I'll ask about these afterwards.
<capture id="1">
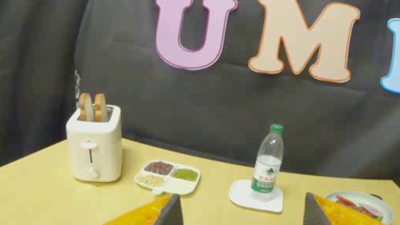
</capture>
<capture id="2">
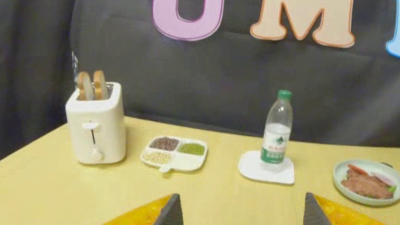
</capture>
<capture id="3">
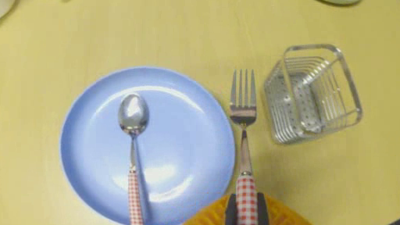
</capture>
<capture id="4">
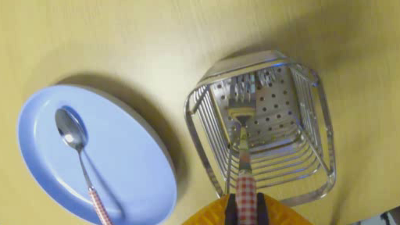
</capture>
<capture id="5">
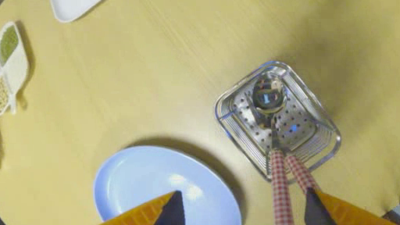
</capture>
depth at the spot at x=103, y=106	34.6 cm
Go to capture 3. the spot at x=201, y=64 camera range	34.4 cm
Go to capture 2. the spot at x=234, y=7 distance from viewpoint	75.9 cm
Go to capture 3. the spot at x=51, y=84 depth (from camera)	32.4 cm
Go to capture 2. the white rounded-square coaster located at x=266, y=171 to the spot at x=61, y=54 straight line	93.4 cm
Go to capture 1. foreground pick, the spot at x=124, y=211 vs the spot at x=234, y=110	the spot at x=124, y=211
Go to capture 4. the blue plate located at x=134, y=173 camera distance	28.1 cm
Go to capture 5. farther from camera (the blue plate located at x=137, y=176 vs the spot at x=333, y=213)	the blue plate located at x=137, y=176
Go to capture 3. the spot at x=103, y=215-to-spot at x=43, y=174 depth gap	4.1 cm
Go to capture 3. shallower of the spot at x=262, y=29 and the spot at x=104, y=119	the spot at x=104, y=119
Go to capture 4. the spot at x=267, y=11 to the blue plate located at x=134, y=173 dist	24.0 cm
